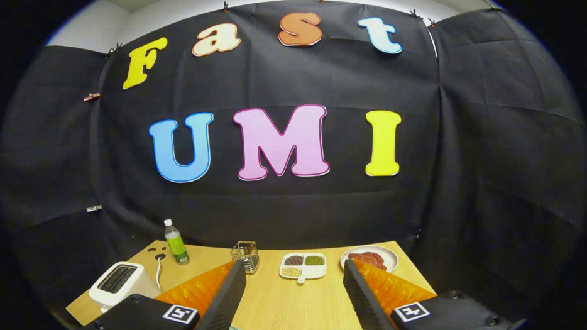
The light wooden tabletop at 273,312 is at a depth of 0.410 m.
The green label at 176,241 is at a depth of 0.636 m.
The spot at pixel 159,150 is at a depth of 0.804 m.
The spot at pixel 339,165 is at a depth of 0.809 m.
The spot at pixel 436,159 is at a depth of 0.818 m.
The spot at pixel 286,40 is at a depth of 0.769 m.
